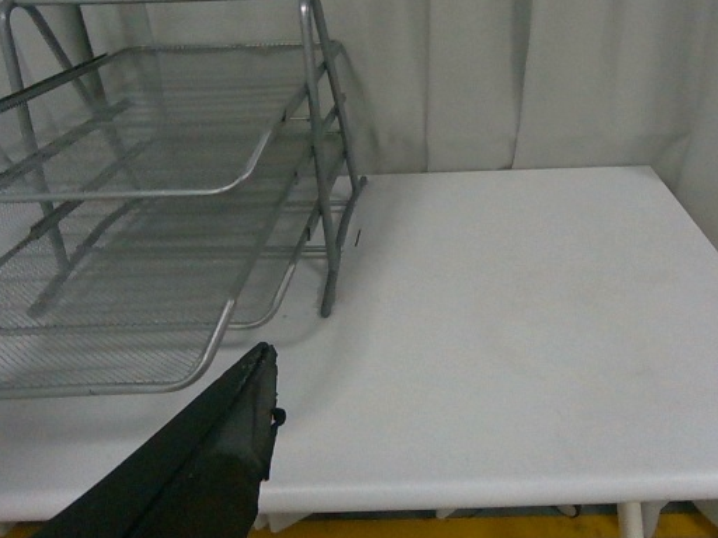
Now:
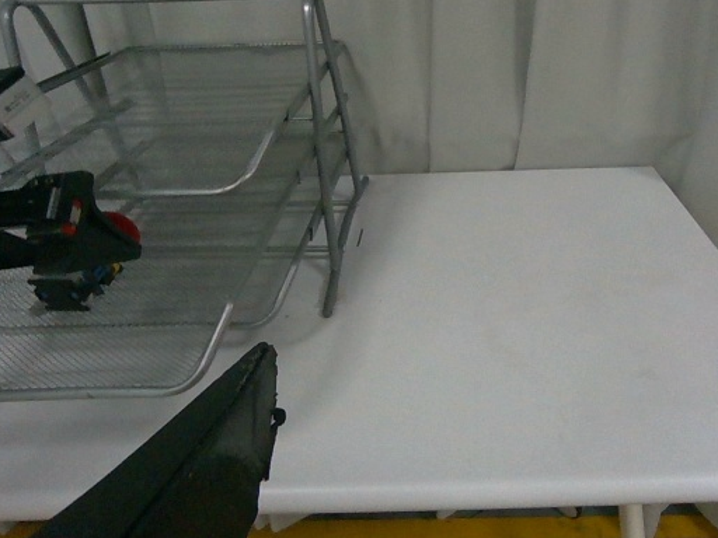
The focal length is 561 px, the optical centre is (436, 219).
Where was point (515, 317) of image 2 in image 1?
[513, 316]
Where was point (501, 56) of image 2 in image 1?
[498, 56]
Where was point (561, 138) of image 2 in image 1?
[559, 137]
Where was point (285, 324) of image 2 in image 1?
[284, 324]
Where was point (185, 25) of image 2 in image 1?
[183, 26]
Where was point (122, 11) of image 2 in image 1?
[120, 12]
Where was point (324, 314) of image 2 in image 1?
[323, 314]
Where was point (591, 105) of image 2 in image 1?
[588, 105]
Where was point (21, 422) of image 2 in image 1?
[20, 423]
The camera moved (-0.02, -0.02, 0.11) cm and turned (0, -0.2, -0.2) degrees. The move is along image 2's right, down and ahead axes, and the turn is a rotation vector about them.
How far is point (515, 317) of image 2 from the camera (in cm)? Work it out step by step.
Match in image 1: (513, 316)
Lens distortion: small
Without the rotation = (513, 316) rotated by (0, 0.2, 0.2) degrees = (515, 316)
Disparity in y = 316 − 317 = -1 px, too small to triangulate
Depth by eye ≈ 50.7 cm
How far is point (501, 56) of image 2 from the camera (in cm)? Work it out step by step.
Match in image 1: (498, 56)
Lens distortion: small
Without the rotation = (498, 56) rotated by (0, 0.2, 0.2) degrees = (501, 56)
Disparity in x = 501 − 501 = 0 px, too small to triangulate
Depth by eye ≈ 67.1 cm
